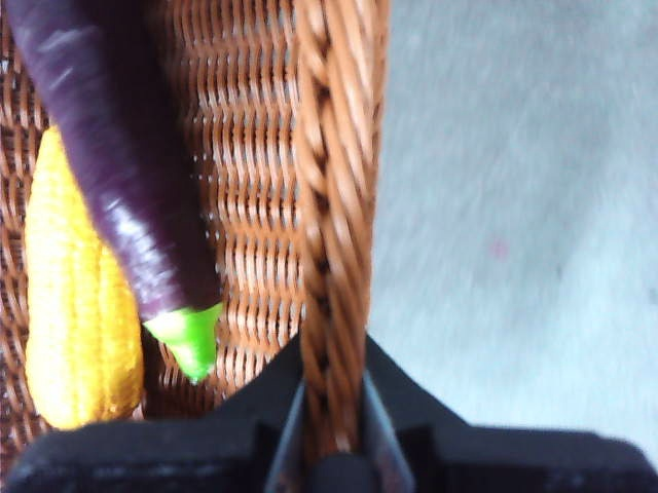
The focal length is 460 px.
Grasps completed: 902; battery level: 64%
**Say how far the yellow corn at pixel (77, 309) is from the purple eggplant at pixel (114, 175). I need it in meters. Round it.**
roughly 0.06 m

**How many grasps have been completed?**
902 grasps

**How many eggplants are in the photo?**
One

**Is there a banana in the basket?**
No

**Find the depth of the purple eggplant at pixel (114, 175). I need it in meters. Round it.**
roughly 0.17 m

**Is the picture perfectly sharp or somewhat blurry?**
Somewhat blurry

